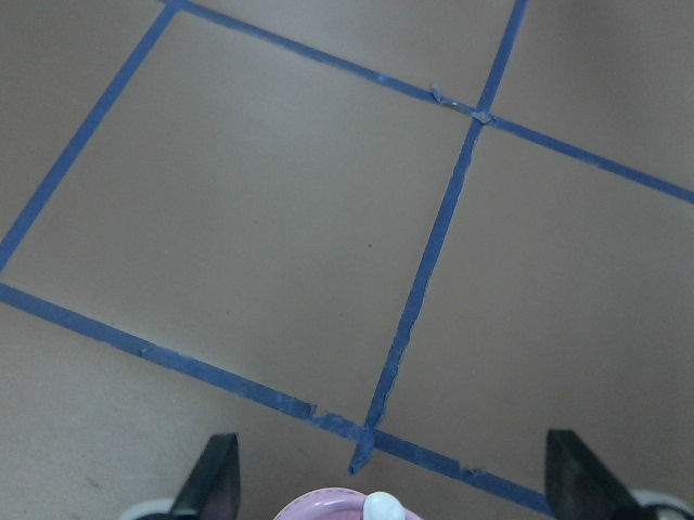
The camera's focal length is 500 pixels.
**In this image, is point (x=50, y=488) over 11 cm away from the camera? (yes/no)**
yes

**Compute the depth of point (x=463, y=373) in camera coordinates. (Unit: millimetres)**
308 mm

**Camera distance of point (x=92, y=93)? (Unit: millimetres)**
349 mm

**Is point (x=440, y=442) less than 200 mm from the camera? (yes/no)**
no

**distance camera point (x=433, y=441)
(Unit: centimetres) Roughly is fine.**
29 cm

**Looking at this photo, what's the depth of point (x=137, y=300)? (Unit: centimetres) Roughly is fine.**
30 cm

